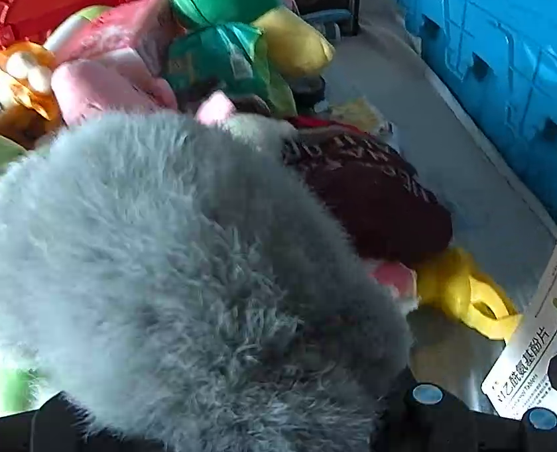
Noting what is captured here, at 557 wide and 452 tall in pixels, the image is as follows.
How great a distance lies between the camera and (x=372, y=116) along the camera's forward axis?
15.37 inches

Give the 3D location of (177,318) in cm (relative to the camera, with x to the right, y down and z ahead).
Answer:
(-1.7, 1.6, 6.7)

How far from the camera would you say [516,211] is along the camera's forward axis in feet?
1.133

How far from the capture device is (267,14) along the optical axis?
34.1cm

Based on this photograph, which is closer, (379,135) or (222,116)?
(222,116)

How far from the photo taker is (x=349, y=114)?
0.401 meters

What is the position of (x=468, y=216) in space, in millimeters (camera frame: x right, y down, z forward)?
(172, -7, 342)

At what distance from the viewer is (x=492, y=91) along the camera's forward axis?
1.219 ft

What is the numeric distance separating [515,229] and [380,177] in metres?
0.183

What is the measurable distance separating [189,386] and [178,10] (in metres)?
0.355

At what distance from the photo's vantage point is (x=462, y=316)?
0.239 meters

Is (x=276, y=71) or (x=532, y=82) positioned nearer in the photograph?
(x=532, y=82)

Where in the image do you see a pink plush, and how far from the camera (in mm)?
(113, 83), 255 mm

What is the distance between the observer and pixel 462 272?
0.239 metres

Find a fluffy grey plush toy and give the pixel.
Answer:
[185, 295]

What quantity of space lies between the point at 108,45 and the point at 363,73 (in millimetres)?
356

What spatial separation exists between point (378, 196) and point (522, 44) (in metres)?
0.197

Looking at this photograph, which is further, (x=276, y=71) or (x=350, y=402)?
(x=276, y=71)

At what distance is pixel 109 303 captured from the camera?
0.066 metres
